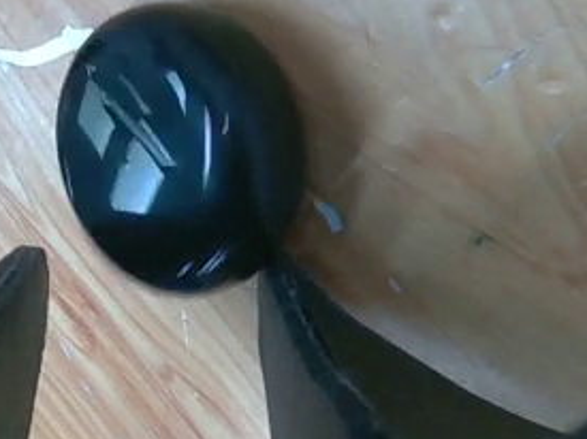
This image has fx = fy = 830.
**Question:** Is the spot at pixel 383,344 nearer the camera than the glossy black round puck case at 178,143, or is it the reverse?
**Answer:** the spot at pixel 383,344

**Question:** Which one's further back, the spot at pixel 133,371 or the spot at pixel 302,90?
**Answer:** the spot at pixel 133,371

**Question:** nearer the camera? the spot at pixel 479,384 or the spot at pixel 45,111
**Answer:** the spot at pixel 479,384

